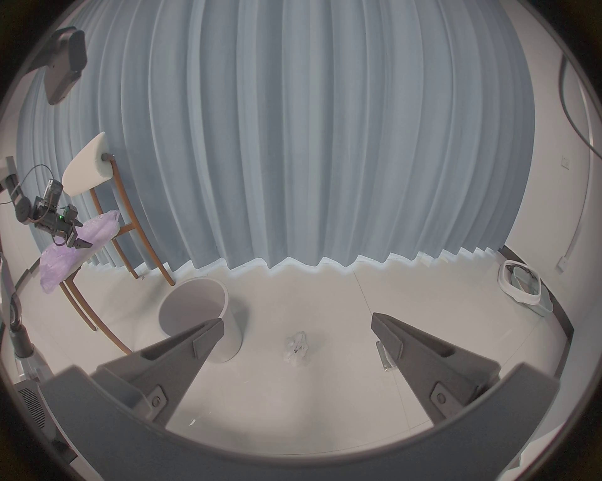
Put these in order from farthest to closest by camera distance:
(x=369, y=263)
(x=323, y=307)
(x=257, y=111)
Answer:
(x=369, y=263) → (x=323, y=307) → (x=257, y=111)

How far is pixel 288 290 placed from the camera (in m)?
0.726

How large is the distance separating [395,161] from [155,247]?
1.195m

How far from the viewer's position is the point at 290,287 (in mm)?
741

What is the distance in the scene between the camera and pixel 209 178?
1.771 ft

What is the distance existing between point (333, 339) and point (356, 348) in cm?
9.0

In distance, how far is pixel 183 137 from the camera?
49.2 centimetres

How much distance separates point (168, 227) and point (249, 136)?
60.5 cm

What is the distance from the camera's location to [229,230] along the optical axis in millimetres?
702

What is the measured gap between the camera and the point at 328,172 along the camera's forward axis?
1.889 feet

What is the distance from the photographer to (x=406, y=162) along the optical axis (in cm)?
52.5

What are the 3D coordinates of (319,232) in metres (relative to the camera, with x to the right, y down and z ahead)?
(0.087, -0.039, 0.708)

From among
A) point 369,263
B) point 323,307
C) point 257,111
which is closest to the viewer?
point 257,111

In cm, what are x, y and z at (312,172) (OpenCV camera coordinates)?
(4.5, -25.4, 56.0)

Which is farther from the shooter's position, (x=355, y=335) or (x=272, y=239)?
(x=272, y=239)

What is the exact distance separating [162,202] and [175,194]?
0.136 metres

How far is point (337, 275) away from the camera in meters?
0.798

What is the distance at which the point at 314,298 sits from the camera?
2.250ft

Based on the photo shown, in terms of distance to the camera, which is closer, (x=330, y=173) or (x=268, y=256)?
(x=330, y=173)

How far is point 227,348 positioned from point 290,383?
0.226 m

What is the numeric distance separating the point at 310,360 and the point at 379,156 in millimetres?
783

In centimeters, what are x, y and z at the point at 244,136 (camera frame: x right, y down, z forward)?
(-20.9, -39.8, 52.5)
